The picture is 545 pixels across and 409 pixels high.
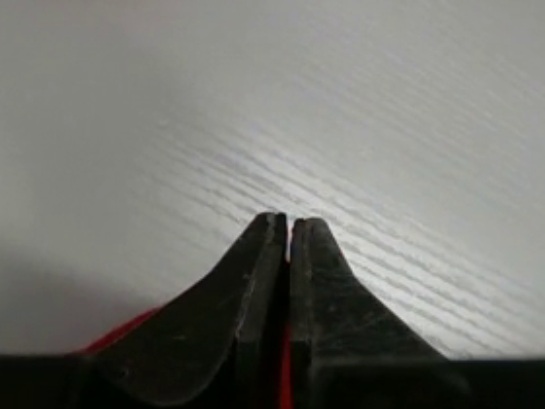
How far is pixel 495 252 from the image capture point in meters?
0.292

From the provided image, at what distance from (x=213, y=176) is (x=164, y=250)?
1.17 inches

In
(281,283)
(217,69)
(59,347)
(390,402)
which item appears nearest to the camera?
(390,402)

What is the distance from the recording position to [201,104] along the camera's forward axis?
0.858ft

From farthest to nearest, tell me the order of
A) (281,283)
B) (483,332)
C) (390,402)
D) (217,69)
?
(483,332) → (217,69) → (281,283) → (390,402)

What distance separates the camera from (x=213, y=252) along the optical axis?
258 millimetres

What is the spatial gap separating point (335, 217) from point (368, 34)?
71mm

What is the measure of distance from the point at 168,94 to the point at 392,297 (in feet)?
0.352

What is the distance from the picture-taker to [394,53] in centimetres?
28.6

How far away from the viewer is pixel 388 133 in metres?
0.283

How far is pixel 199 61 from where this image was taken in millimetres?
262

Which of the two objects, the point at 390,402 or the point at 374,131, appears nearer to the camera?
the point at 390,402

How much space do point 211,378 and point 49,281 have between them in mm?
181

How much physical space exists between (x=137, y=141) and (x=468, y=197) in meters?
0.127

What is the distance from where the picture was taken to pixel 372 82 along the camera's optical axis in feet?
0.926

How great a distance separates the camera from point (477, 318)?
28.8 centimetres

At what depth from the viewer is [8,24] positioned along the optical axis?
244 millimetres

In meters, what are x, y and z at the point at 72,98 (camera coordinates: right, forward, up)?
(-0.064, 0.248, 0.035)

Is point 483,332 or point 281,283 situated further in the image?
point 483,332

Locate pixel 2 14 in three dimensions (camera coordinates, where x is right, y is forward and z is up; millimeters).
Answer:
(-86, 244, 61)

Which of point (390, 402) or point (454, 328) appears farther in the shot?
point (454, 328)

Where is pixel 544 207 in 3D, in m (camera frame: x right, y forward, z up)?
(0.109, 0.302, -0.001)

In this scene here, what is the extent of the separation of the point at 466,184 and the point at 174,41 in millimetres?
122
